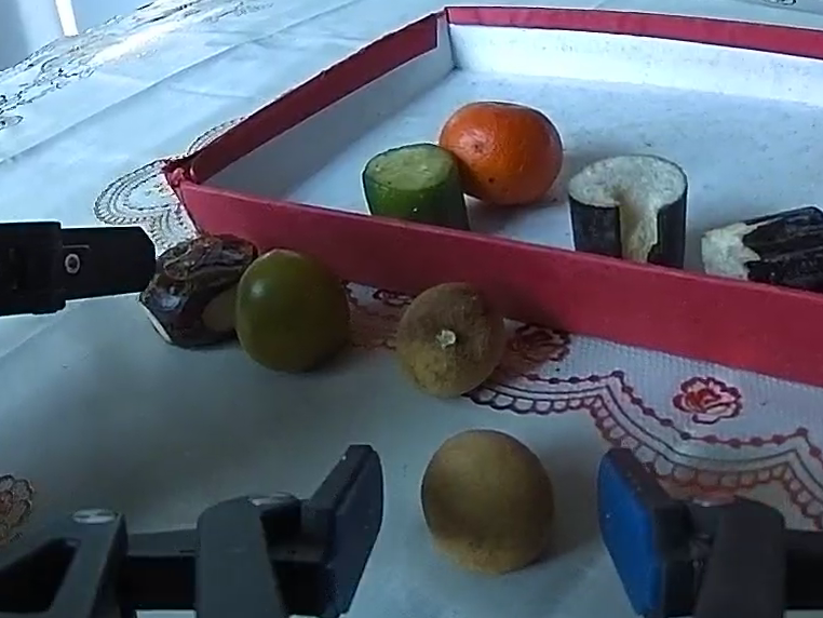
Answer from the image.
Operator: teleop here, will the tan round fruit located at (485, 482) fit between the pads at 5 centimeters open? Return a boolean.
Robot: True
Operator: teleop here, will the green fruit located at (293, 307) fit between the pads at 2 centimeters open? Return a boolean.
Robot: False
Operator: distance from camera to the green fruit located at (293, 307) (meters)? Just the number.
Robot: 0.218
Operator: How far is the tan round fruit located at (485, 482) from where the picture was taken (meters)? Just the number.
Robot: 0.148
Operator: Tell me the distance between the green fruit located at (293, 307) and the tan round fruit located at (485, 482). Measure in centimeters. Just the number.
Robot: 9.2
